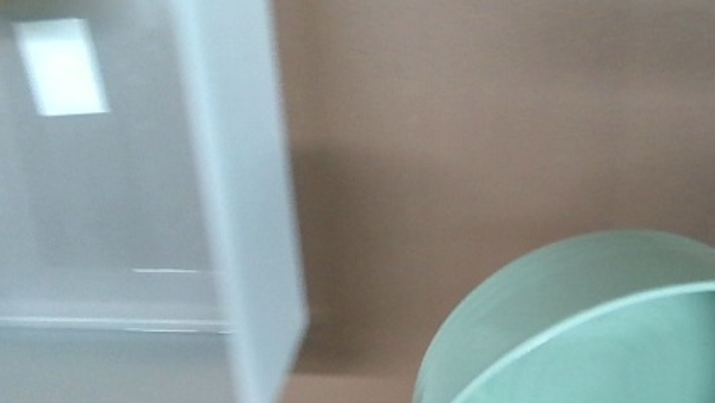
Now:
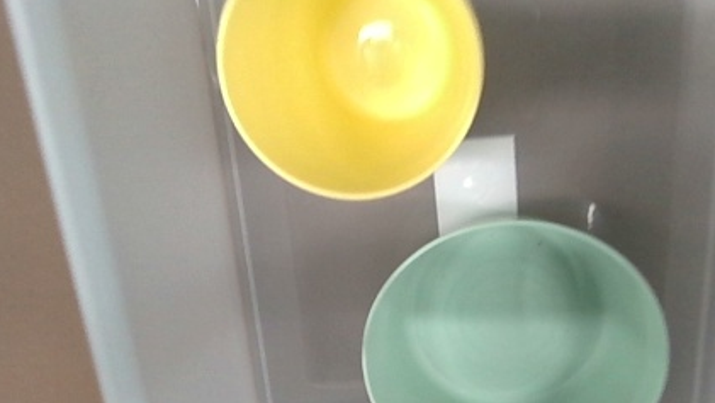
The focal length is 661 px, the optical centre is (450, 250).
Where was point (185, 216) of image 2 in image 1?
out of view
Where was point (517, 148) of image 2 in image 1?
[88, 25]
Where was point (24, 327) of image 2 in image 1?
out of view
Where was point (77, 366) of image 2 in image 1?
out of view
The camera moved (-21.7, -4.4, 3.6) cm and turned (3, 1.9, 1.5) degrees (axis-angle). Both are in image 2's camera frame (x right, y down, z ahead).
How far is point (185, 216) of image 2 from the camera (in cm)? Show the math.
Match in image 1: out of view, so can't triangulate
Depth by eye ~ 25.9 cm
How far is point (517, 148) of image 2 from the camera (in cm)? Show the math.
Match in image 1: (88, 25)
Lens distortion: small
With the camera's turn undone = (88, 25) rotated by (-3, -1.9, -1.5) degrees = (60, 69)
Parallax in x = 60 - 517 = -457 px
Pixels from centre = 60 - 450 = -390 px
Depth = (focal length * move right - pixels from centre * move ahead) / parallax = (661 * (-21.7) - (-390) * 3.6) / (-457) = (-14343.7 - (-1404)) / (-457) = -12939.7 / (-457) = 28.3 cm
